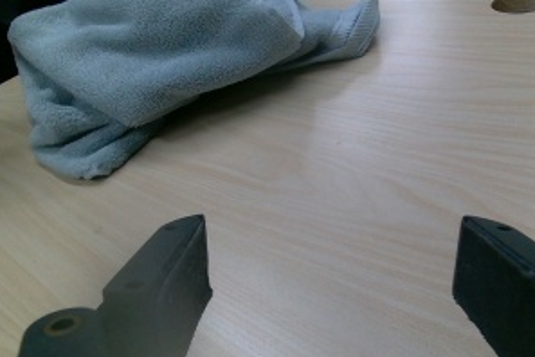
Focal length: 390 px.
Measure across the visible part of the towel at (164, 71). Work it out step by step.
Real size ≈ 29.9 cm
Opposite edges: (25, 102), (379, 24)
Size in the image = √((379 − 25)² + (102 − 24)²) = 362 px
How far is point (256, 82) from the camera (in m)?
0.353
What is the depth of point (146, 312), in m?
0.068
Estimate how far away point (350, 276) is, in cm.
18.4
